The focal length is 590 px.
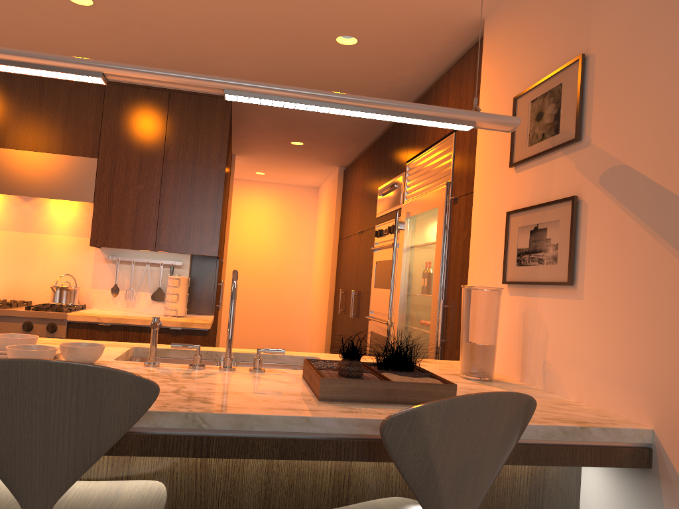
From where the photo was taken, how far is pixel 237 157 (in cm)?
666

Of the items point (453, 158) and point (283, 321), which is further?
point (283, 321)

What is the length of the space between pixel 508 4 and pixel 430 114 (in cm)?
97

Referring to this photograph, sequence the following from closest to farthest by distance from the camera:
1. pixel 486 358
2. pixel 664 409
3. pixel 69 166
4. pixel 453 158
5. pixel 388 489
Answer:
1. pixel 664 409
2. pixel 388 489
3. pixel 486 358
4. pixel 453 158
5. pixel 69 166

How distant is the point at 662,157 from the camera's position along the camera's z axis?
5.21ft

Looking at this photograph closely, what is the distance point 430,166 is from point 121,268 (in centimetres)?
244

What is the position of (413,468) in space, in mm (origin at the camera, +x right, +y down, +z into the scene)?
(135, 390, 1070)

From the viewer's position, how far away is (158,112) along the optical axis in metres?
4.24

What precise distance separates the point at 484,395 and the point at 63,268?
4018 millimetres

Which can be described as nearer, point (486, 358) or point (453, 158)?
point (486, 358)

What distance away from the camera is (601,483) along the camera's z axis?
5.65ft

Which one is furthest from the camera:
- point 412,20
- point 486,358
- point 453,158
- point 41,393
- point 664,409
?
point 453,158

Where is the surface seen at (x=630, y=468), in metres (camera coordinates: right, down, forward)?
(0.80, 0.59, 1.61)

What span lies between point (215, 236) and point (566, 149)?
280 centimetres

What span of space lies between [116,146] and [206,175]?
65cm

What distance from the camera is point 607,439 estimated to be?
1.51 metres

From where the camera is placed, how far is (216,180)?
4.30 meters

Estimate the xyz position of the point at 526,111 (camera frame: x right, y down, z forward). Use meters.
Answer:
(0.75, -0.57, 2.35)

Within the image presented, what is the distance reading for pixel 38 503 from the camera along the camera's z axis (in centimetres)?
115

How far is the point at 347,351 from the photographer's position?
5.50ft

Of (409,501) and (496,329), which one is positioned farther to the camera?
(496,329)

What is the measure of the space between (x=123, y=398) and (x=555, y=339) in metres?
1.46

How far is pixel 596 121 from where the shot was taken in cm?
190
